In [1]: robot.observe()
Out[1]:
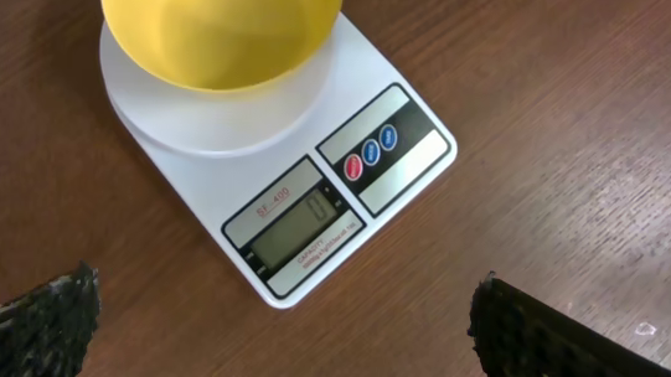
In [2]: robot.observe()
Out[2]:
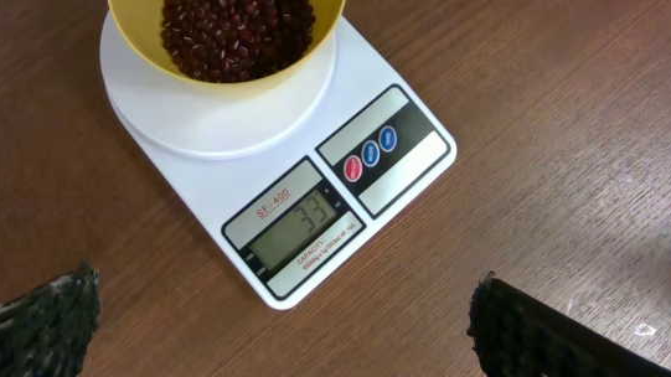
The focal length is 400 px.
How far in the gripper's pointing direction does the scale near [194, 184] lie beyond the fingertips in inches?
5.3 inches
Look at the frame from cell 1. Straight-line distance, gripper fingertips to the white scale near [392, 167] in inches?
6.5 inches
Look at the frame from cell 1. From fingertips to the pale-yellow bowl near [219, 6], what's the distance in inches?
7.8 inches
